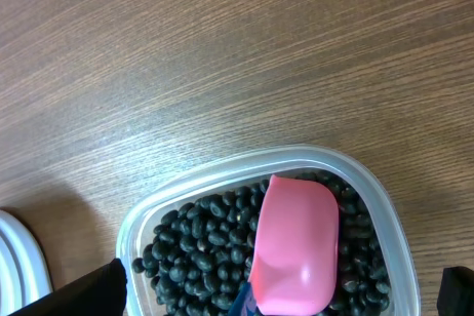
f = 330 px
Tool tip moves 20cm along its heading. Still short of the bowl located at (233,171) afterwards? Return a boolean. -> false
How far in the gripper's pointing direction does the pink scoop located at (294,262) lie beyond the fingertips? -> 5.0cm
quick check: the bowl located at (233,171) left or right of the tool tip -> left
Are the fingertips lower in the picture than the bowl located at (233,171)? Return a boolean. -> true
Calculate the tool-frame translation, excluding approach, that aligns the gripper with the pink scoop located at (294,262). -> right: 0.3cm; down: 3.8cm
